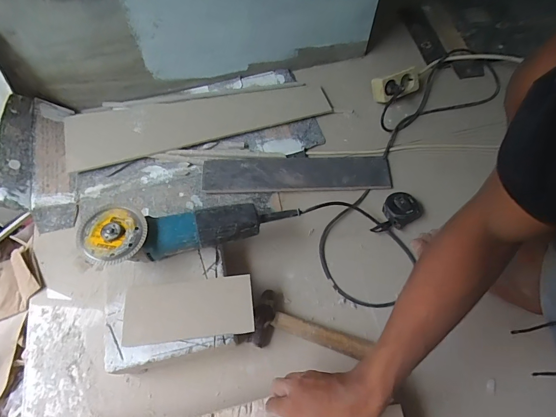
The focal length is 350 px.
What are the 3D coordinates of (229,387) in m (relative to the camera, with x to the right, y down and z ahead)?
(-0.079, 0.290, 0.563)

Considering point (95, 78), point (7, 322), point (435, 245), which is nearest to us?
point (435, 245)

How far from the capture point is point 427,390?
57.6 centimetres

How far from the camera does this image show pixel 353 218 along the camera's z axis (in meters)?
0.682

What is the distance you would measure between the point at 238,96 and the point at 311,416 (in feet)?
2.266

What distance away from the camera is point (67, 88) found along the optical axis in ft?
2.446

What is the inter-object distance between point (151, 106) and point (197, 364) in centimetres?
58.1

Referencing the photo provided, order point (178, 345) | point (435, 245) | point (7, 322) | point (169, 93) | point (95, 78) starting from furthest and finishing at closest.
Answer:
1. point (169, 93)
2. point (95, 78)
3. point (7, 322)
4. point (178, 345)
5. point (435, 245)

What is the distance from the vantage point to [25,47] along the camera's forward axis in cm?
64.8

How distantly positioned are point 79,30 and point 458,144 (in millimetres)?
802

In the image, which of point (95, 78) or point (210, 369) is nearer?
point (210, 369)

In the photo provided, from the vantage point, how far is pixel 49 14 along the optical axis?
594 mm

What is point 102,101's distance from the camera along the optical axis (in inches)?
31.24

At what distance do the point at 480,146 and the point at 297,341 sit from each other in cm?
58.1

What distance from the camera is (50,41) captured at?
64.5 centimetres

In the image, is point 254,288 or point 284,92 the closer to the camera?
point 254,288

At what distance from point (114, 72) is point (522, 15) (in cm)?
114.2

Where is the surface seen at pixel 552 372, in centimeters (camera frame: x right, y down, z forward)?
(37.9, 22.6, 48.0)

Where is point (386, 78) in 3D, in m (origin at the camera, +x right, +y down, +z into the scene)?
(0.253, -0.303, 0.813)

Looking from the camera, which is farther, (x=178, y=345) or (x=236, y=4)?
(x=236, y=4)

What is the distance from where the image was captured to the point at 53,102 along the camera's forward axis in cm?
76.2

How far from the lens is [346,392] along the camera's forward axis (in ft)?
1.312

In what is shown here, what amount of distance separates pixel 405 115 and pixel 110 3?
2.171ft
